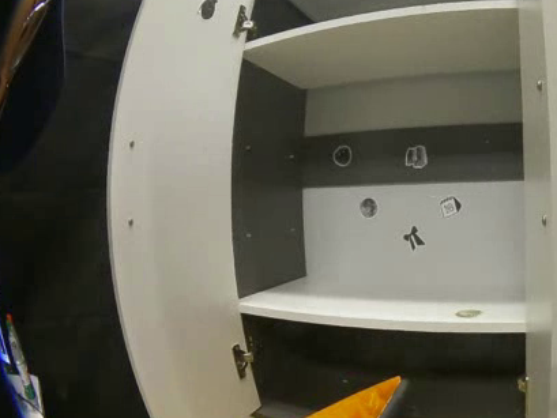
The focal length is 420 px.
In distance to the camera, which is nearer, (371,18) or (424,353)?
(371,18)

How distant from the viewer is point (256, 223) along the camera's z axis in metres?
0.86

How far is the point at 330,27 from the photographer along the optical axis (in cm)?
60.0

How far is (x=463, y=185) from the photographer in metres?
0.79

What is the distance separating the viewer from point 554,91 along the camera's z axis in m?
0.20

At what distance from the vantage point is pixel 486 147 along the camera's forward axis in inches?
29.97

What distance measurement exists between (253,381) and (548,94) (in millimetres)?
781

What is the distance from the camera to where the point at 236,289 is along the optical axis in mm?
788

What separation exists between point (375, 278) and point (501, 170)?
1.291 feet

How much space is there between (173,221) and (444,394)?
0.59 metres

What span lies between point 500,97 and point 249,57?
53.2 centimetres

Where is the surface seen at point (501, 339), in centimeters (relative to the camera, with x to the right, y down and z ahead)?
(44.1, 31.1, 71.5)

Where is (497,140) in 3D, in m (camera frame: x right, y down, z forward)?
(0.437, -0.166, 0.747)

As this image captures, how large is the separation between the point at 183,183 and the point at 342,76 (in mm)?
447

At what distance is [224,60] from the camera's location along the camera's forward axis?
2.335 feet

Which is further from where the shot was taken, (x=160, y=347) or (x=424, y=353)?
(x=424, y=353)

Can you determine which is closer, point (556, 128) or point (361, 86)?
point (556, 128)

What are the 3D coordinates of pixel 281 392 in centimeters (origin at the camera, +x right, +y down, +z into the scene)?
(-3.4, 43.0, 81.1)

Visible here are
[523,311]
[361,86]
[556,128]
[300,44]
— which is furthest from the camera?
[361,86]

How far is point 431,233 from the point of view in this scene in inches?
32.99

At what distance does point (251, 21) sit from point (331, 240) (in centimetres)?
60.1

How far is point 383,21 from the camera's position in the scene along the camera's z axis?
55.5cm

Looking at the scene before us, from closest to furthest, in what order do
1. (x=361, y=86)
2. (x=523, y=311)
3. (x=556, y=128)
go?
(x=556, y=128) → (x=523, y=311) → (x=361, y=86)
